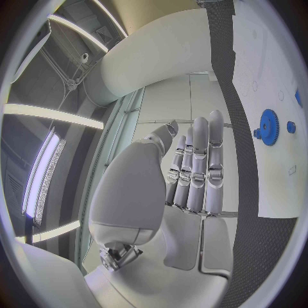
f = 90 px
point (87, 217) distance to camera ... 1.4 metres
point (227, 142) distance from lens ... 0.9 metres
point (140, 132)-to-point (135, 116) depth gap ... 0.5 metres
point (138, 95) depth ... 2.1 metres
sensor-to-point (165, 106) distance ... 1.4 metres
